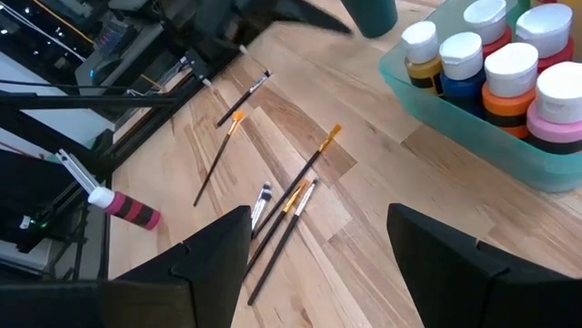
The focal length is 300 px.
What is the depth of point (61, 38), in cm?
277.4
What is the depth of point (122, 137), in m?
0.708
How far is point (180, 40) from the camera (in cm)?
62.6
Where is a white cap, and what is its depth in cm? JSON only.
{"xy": [419, 35], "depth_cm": 23.6}
